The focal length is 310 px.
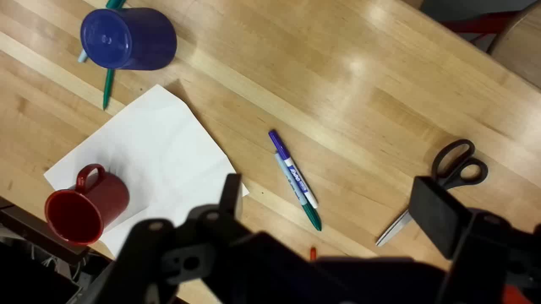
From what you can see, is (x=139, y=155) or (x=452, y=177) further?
(x=139, y=155)

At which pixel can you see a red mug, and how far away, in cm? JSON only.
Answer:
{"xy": [109, 194], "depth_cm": 47.1}

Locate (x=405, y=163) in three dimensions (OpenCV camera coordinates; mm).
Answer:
(188, 16, 434)

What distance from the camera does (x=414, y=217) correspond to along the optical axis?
15.8cm

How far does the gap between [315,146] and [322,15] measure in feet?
0.567

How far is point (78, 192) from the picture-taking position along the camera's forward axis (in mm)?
433

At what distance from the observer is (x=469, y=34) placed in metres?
0.890

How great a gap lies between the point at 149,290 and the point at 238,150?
15.11 inches

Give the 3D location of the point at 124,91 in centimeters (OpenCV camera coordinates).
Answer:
(-21.5, -9.0, 45.7)

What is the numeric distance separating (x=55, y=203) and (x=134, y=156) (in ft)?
0.407

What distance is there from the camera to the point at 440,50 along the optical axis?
0.383 m

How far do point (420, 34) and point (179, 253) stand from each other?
0.391 metres

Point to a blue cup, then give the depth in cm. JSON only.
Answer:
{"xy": [148, 39], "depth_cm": 36.1}

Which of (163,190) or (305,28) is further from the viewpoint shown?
(163,190)

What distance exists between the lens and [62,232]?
0.461 meters

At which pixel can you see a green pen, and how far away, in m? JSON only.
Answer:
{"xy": [107, 89], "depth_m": 0.452}

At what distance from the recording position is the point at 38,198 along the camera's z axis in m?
0.546

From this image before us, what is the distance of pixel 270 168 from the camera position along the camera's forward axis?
465 millimetres

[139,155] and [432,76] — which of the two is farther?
[139,155]

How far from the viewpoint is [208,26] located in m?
0.410
